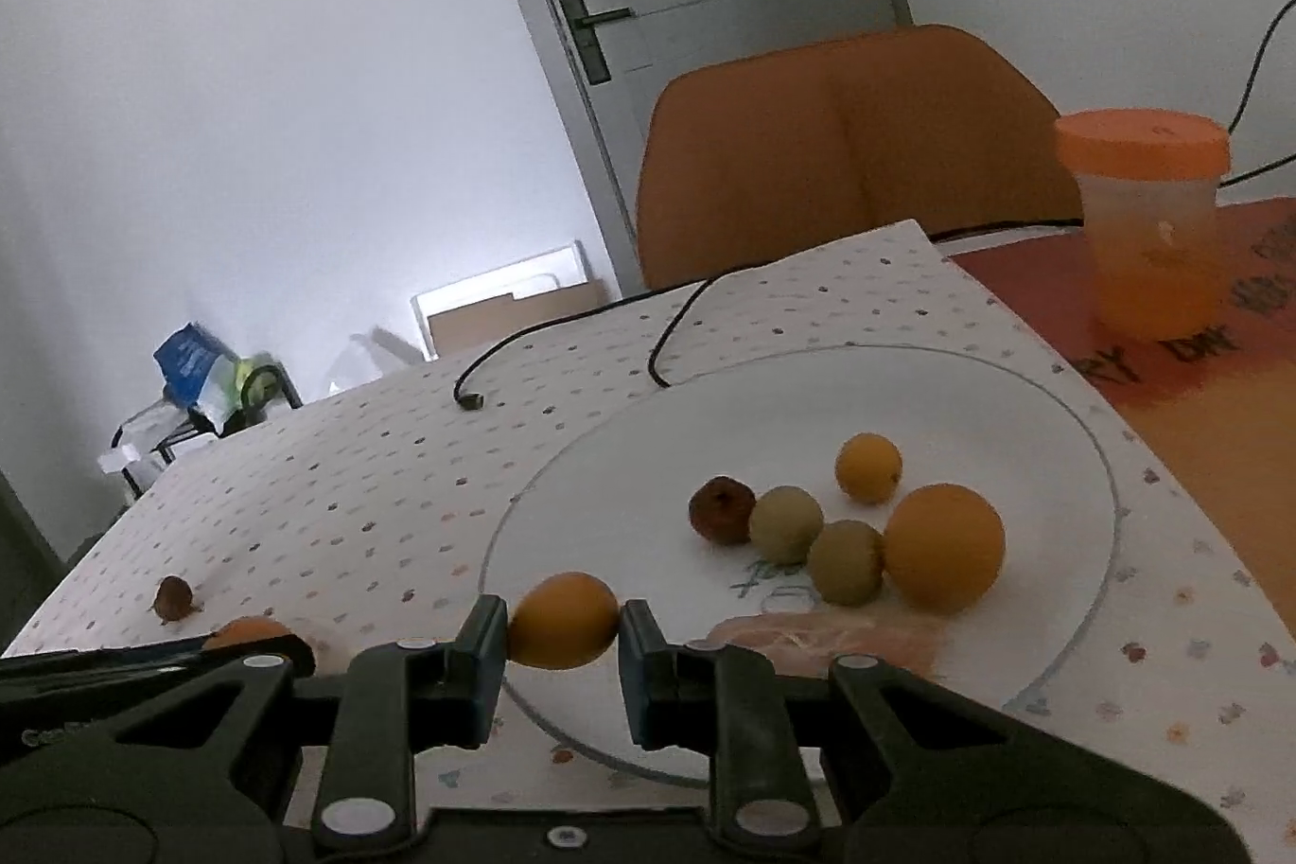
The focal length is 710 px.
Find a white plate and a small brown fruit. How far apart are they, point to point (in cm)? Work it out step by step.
White plate: pixel (606, 508), depth: about 26.5 cm
Small brown fruit: pixel (723, 504), depth: about 24.2 cm
Gap in the image plane: about 3.9 cm
Depth gap = 26.5 - 24.2 = 2.3 cm
Distance = sqrt(gap in the image plane^2 + depth gap^2) = sqrt(3.9^2 + 2.3^2) = 4.5 cm
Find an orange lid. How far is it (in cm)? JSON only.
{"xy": [1143, 146], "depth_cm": 21.4}
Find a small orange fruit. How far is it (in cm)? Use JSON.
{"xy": [943, 538], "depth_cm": 17.6}
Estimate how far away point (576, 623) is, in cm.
12.7
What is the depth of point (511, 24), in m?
1.415
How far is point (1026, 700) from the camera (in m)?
0.155
